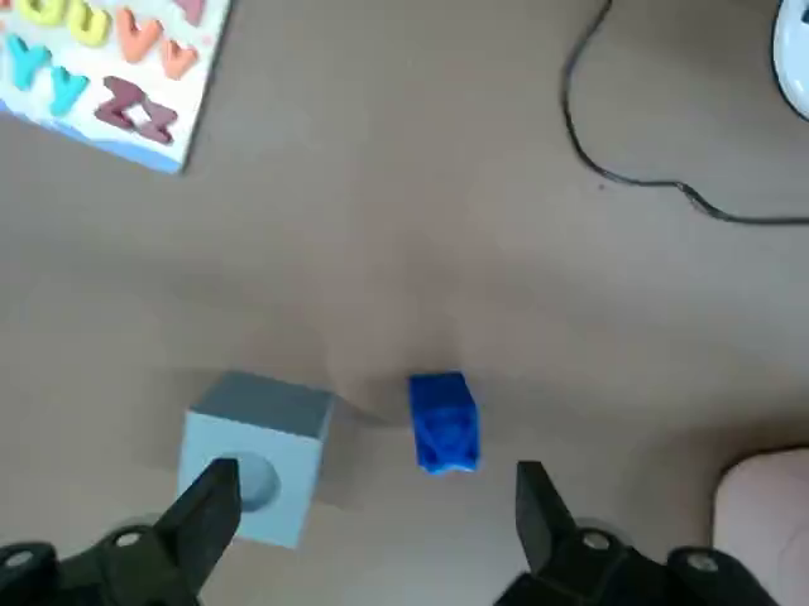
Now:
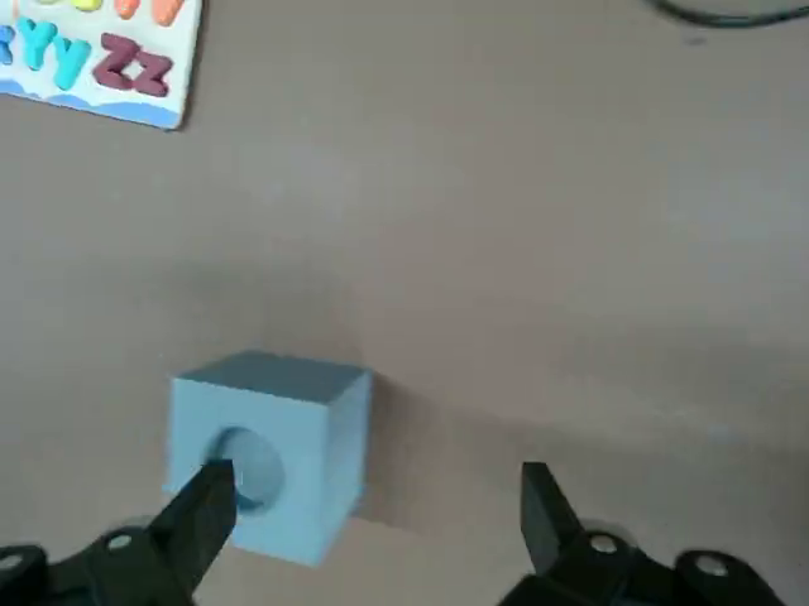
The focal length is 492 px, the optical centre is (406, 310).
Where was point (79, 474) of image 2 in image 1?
[52, 461]
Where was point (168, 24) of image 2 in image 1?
[177, 78]
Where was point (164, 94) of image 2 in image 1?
[167, 142]
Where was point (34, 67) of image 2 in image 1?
[23, 88]
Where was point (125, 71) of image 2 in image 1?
[128, 114]
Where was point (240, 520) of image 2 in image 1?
[242, 520]
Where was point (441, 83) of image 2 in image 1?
[417, 181]
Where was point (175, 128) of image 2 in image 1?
[174, 173]
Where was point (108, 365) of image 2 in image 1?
[89, 371]
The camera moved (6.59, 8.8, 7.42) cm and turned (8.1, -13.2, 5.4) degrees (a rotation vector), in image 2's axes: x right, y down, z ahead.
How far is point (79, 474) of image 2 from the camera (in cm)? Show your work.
Match in image 1: (52, 461)
Lens distortion: small
Corrected for the turn = (52, 461) rotated by (-8.1, 13.2, -5.4) degrees = (205, 543)
Shift in x = 205 - 79 = 126 px
Pixels from centre = 205 - 406 = -201 px
Depth = (focal length * move right - pixels from centre * move ahead) / shift = (492 * 6.59 - (-201) * 7.42) / 126 = (3242.28 - (-1491.42)) / 126 = 4733.7 / 126 = 37.6 cm
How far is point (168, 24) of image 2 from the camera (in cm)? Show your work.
Match in image 1: (177, 78)
Lens distortion: small
Corrected for the turn = (177, 78) rotated by (-8.1, 13.2, -5.4) degrees = (296, 187)
Shift in y = 187 - 24 = 163 px
Pixels from centre = 187 - 310 = -123 px
Depth = (focal length * move down - pixels from centre * move ahead) / shift = (492 * 8.8 - (-123) * 7.42) / 163 = (4329.6 - (-912.66)) / 163 = 5242.26 / 163 = 32.2 cm
